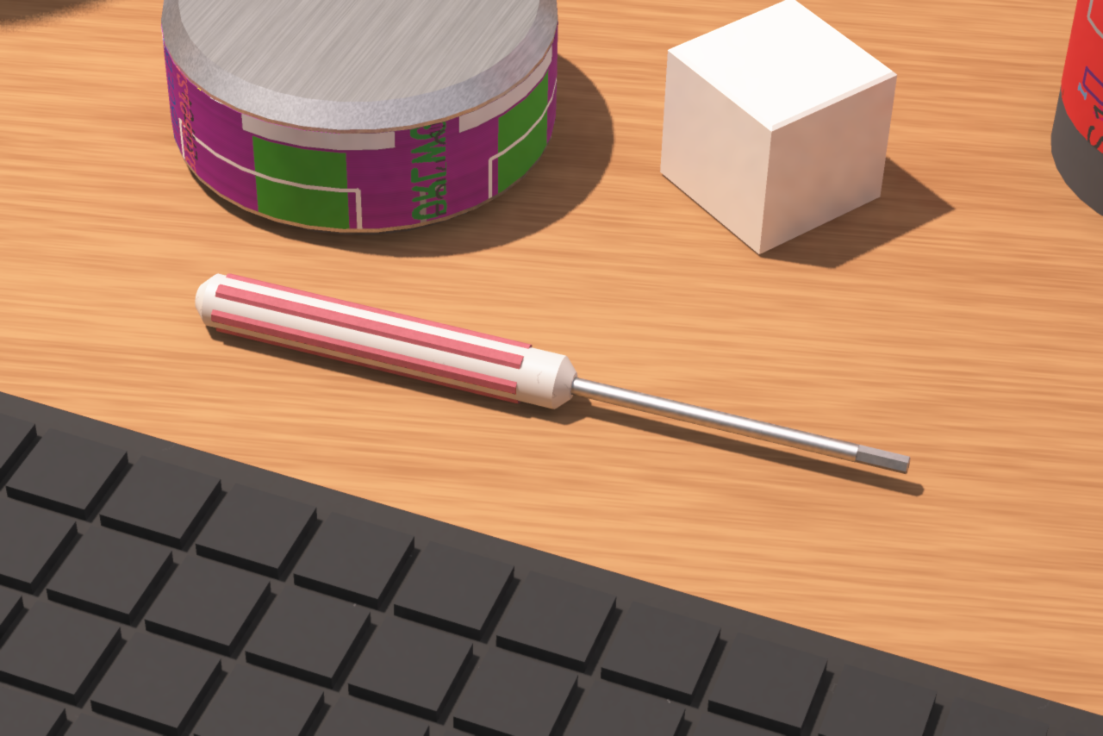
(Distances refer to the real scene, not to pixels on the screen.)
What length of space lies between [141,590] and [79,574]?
12 mm

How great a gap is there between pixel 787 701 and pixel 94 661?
0.12 meters

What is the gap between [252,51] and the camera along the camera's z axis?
20.08 inches

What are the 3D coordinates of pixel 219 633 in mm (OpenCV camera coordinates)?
(-56, 45, 418)

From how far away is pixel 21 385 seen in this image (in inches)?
19.13

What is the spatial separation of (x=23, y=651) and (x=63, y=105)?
6.96 inches

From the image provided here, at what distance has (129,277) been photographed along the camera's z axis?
51.0cm

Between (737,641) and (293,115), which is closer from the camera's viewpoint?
(737,641)

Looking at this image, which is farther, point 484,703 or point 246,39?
point 246,39

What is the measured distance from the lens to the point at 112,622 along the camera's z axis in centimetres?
42.3

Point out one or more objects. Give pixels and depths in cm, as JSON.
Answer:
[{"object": "cube", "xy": [775, 124], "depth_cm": 49.7}]

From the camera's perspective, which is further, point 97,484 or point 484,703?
point 97,484

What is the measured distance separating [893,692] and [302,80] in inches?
7.14

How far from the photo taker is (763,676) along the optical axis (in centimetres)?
41.3

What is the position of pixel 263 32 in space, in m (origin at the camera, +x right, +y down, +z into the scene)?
(-0.060, -0.070, 0.515)

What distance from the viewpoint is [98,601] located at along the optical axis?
16.62 inches

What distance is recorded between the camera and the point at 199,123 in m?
0.52

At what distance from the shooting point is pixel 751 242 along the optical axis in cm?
51.9
